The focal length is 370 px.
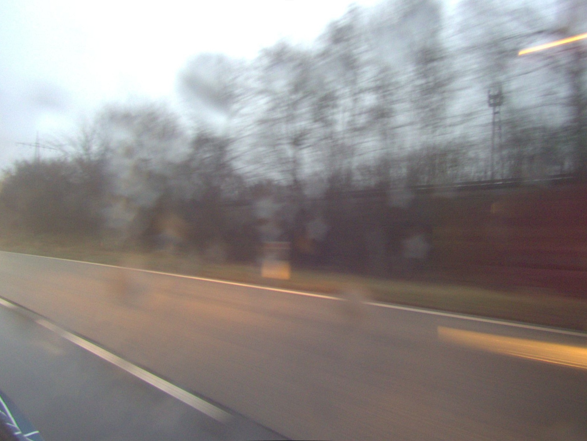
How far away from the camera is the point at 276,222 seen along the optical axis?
54.9ft

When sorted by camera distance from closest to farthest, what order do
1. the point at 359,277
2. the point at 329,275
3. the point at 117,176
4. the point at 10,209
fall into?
the point at 329,275, the point at 359,277, the point at 117,176, the point at 10,209

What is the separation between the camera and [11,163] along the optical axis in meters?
32.6

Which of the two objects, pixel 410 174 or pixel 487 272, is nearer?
pixel 487 272

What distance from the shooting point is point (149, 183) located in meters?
21.6

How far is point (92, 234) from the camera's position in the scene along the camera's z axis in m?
26.5

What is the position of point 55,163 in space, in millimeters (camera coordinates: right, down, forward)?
(-19871, -4623, 30566)

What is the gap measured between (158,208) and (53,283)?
1484 centimetres

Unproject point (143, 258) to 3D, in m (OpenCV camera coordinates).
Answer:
(-6.70, 1.65, 16.34)

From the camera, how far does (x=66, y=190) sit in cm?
2955

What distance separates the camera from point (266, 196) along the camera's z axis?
55.8ft

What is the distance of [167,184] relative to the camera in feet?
81.9

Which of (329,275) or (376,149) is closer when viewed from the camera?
(329,275)

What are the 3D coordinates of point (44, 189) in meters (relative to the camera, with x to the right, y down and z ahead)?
(-22.36, -2.68, 32.77)

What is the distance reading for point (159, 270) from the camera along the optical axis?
11504mm

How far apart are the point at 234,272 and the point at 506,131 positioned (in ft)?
30.5

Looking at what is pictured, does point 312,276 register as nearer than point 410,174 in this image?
Yes

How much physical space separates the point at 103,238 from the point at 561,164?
81.3 feet

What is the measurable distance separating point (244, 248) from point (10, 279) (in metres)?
8.98

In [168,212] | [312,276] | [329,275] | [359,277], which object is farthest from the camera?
[168,212]

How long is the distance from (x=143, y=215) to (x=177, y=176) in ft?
28.1

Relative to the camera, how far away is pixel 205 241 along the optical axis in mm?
18815

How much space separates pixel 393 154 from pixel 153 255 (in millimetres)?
12210
